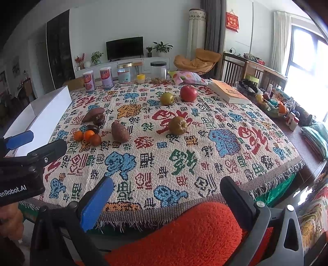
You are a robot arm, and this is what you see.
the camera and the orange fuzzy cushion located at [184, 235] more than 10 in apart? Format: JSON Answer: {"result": false}
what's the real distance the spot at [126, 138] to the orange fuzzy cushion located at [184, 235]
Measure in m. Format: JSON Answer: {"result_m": 0.237}
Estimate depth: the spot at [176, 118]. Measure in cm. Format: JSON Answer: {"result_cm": 31.2}
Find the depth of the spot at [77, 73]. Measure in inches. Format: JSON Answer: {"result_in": 87.7}
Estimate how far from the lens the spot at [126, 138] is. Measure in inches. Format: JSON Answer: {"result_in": 11.4}
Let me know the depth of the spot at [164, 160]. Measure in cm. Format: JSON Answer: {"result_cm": 27.3}
